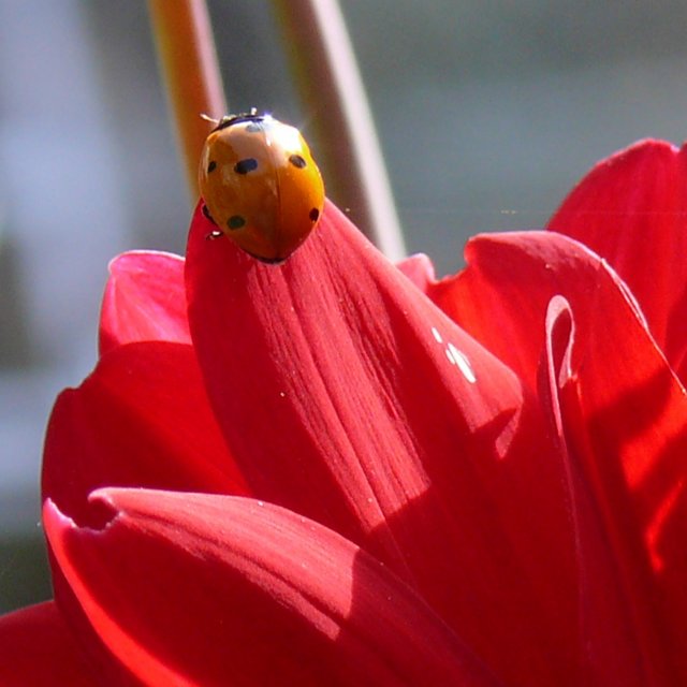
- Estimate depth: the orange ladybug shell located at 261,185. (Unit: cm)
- About 8.7 cm.
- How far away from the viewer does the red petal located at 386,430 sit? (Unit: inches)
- Maybe 2.9 in.
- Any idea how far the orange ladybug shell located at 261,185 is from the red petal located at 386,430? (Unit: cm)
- I'd say 1.9 cm.
